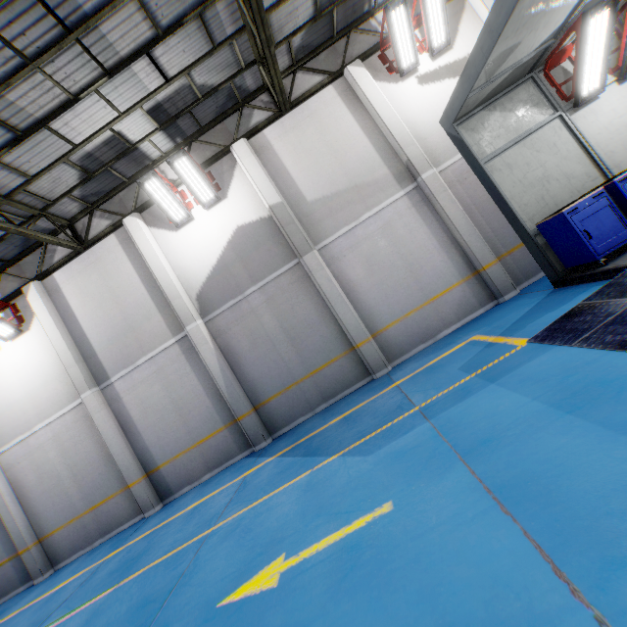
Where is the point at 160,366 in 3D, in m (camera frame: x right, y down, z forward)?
(-4.66, 1.62, 9.53)

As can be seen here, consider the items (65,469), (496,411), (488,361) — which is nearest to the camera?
(496,411)

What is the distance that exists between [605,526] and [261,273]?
8539 mm

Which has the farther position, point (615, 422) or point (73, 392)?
point (73, 392)

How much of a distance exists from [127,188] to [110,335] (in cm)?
465

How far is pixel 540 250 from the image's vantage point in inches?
259

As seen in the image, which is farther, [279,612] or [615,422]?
[279,612]

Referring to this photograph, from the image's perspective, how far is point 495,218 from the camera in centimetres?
872

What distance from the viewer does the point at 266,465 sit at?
695cm

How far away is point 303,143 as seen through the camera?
9328mm

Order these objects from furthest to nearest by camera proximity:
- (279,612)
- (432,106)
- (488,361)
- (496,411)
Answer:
1. (432,106)
2. (488,361)
3. (496,411)
4. (279,612)

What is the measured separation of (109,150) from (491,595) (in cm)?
1128

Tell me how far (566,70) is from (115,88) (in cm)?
1002

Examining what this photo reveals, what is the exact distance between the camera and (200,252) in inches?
375

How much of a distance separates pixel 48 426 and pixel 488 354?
12.5 meters

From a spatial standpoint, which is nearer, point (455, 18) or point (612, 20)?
point (612, 20)

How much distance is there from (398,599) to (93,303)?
35.9 ft

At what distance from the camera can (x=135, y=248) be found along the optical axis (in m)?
9.73

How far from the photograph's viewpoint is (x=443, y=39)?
8750mm

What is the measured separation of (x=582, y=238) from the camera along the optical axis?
5586 mm

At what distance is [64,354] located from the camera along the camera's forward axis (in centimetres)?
960

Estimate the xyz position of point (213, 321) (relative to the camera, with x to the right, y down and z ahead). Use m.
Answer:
(-3.02, 0.25, 9.41)

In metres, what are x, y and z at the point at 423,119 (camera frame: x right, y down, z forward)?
(3.16, -5.58, 9.00)
